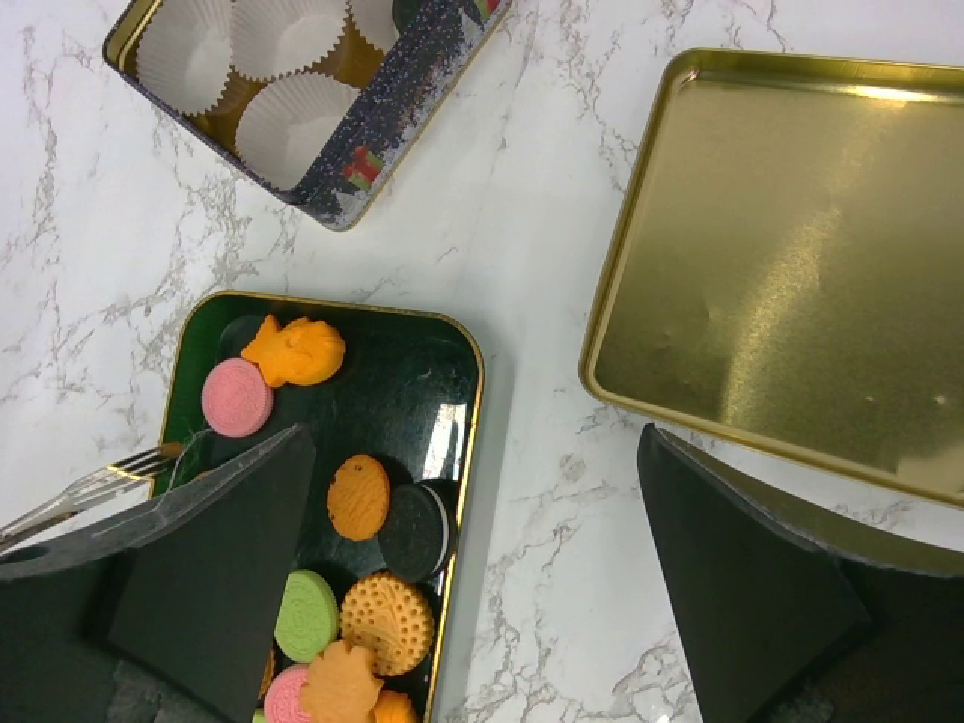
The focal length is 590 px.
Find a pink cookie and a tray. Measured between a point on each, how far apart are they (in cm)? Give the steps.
Pink cookie: pixel (235, 398), depth ≈ 32.9 cm
Tray: pixel (777, 308), depth ≈ 26.0 cm
Offset in the image plane ≈ 27.3 cm
Depth offset = 32.9 - 26.0 = 6.9 cm
Distance = √(offset in the image plane² + depth offset²) = √(27.3² + 6.9²) = 28.2 cm
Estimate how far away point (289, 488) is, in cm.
13.4
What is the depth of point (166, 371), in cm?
36.1
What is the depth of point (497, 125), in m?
0.32
